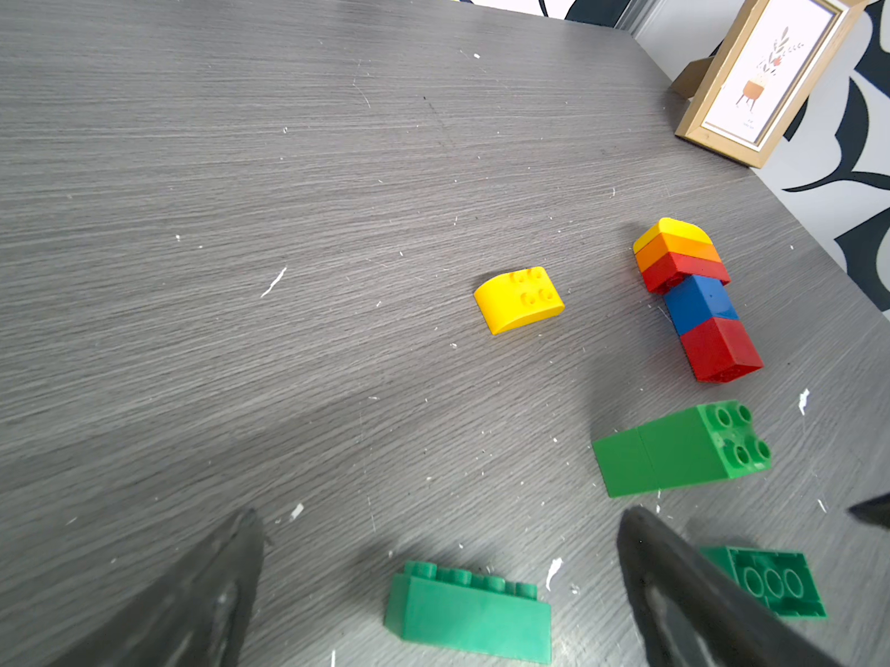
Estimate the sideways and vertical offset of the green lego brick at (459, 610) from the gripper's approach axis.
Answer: The gripper should go 10 millimeters to the right and 71 millimeters down.
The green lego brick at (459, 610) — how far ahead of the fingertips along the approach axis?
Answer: The green lego brick at (459, 610): 19 millimeters.
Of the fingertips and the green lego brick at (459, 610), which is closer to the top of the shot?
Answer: The fingertips are closer to the top edge than the green lego brick at (459, 610).
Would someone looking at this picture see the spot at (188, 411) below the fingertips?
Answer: No.
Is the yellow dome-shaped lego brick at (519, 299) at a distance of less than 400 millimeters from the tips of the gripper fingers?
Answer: Yes.
